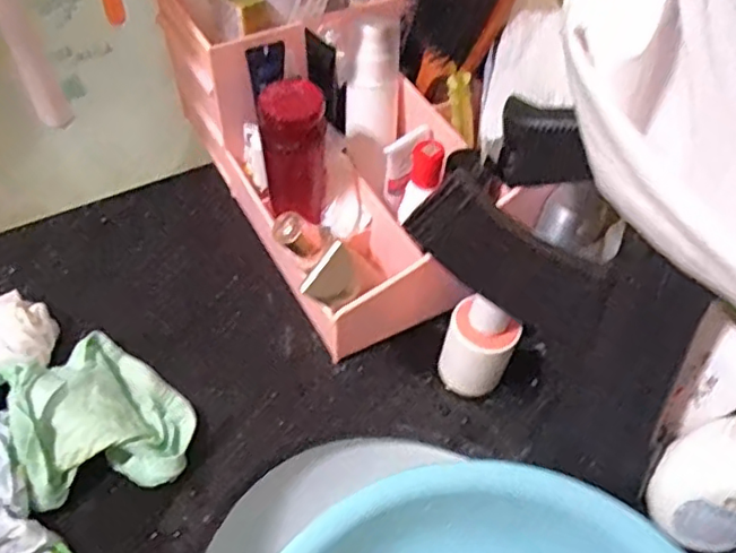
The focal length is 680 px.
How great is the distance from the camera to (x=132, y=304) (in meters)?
0.59

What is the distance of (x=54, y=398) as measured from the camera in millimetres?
464

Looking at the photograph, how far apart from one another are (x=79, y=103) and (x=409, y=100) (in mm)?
1218

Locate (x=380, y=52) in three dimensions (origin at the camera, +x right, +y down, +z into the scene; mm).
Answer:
(10, -180, 558)

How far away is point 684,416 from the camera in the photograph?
0.46 metres

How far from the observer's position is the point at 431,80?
0.58m

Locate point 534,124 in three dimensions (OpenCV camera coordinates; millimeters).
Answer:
(88, -80, 371)

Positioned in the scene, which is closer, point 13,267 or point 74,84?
point 13,267

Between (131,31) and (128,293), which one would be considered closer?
(128,293)

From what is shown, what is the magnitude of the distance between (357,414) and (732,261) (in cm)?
29.0

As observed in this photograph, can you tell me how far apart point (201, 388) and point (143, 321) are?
0.09 meters

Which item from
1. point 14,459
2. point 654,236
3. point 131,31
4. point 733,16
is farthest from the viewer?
point 131,31

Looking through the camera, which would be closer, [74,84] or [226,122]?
[226,122]

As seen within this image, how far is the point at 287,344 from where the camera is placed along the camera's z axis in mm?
564

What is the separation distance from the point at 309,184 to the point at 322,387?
16.1 centimetres

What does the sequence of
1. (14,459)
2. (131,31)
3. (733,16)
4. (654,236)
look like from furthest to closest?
(131,31) > (14,459) > (654,236) > (733,16)

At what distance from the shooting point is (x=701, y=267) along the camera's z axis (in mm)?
357

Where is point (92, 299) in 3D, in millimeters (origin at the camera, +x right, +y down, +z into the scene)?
(-243, 20, 591)

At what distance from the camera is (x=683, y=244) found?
0.35 metres

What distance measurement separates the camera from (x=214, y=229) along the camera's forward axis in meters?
0.63

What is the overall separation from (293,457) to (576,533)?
0.23m

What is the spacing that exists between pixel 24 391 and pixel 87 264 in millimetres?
176

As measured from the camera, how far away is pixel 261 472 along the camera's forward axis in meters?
0.51
